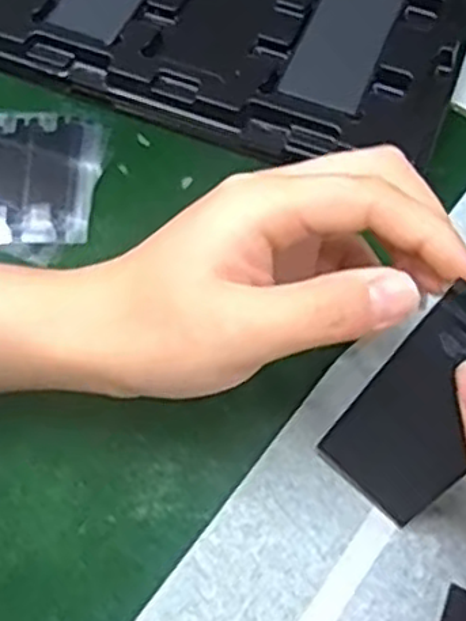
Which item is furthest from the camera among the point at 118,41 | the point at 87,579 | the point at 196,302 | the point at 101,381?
the point at 118,41

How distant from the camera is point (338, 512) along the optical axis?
30.3 cm

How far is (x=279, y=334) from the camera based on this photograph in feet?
0.756

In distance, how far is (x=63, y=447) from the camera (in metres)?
0.311

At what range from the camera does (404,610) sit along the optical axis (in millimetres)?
290

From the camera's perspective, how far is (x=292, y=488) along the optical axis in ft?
1.004

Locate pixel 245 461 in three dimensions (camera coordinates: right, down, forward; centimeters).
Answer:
(0.4, 5.2, 31.0)

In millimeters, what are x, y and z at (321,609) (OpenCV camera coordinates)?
(29, 95, 290)

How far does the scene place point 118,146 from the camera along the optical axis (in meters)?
0.364

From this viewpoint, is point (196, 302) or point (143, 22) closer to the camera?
point (196, 302)

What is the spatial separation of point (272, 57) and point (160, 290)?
0.165m

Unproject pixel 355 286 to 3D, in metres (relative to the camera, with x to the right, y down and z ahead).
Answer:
(0.034, -0.007, 0.229)

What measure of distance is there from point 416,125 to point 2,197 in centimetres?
18.3

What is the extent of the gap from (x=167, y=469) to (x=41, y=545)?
0.049m

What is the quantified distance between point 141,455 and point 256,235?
0.366ft

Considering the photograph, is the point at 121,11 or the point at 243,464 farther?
the point at 121,11

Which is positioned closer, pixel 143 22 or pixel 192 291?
pixel 192 291

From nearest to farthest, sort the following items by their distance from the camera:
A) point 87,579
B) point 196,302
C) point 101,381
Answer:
point 196,302, point 101,381, point 87,579

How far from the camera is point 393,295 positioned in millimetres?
227

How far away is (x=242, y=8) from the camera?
14.66 inches

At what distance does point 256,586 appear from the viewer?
0.293 meters

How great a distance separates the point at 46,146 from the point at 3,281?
0.118 m

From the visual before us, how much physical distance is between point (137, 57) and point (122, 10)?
3.8 centimetres
